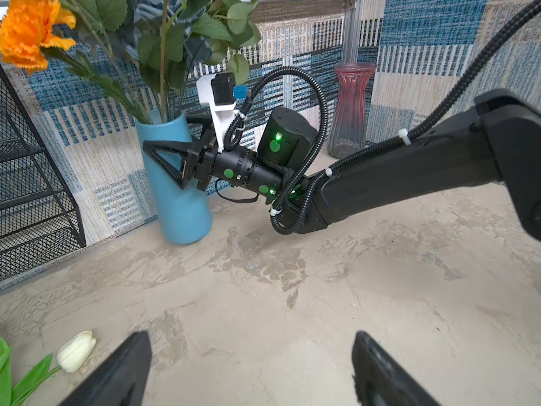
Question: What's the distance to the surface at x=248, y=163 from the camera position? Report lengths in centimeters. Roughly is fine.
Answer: 36 cm

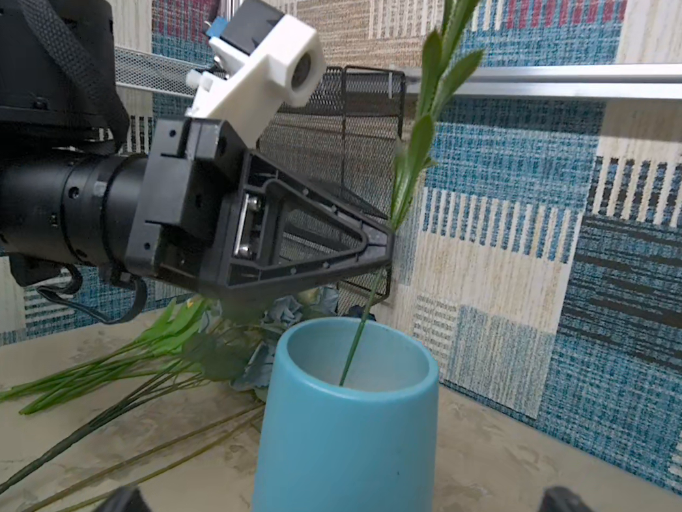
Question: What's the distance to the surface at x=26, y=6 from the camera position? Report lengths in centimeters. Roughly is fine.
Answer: 19 cm

